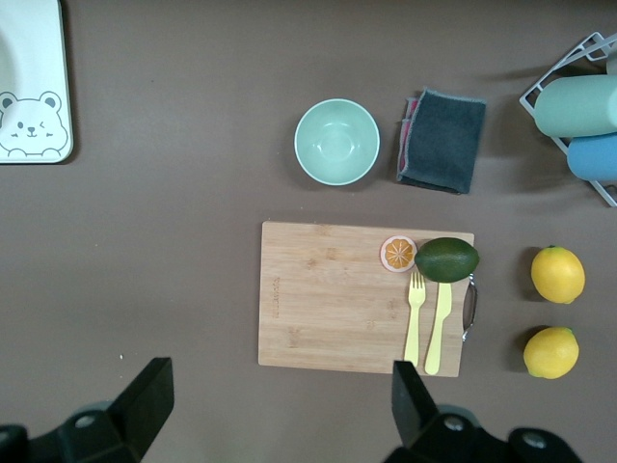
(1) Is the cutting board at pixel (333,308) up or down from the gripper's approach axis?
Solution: Down.
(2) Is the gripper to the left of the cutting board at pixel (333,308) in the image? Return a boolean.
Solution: True
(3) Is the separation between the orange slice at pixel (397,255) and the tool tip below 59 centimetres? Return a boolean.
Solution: True
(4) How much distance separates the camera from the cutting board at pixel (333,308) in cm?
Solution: 59.8 centimetres.
